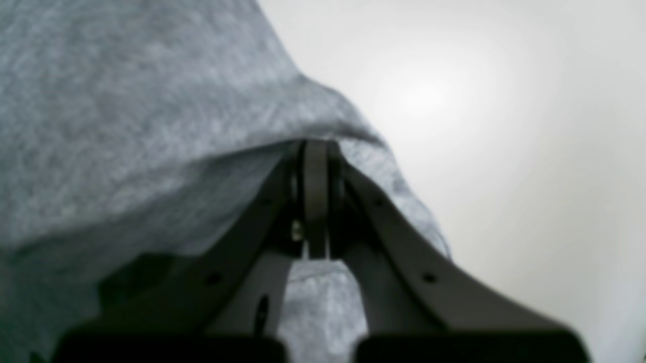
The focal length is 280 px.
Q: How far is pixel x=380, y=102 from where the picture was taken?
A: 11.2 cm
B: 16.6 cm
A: A
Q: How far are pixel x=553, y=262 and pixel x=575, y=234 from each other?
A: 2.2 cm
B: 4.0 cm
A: A
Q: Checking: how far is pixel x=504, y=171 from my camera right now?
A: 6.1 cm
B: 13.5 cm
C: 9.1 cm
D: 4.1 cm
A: B
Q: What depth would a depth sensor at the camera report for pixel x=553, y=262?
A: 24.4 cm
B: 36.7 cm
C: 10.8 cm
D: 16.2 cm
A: D
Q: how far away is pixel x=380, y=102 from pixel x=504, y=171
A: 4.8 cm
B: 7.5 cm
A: B
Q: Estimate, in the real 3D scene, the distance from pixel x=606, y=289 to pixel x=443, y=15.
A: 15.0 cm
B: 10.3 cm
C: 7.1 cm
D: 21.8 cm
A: D
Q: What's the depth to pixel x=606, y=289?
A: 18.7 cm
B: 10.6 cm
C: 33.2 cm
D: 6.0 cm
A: A
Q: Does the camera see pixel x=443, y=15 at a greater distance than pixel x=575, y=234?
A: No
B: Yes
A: A
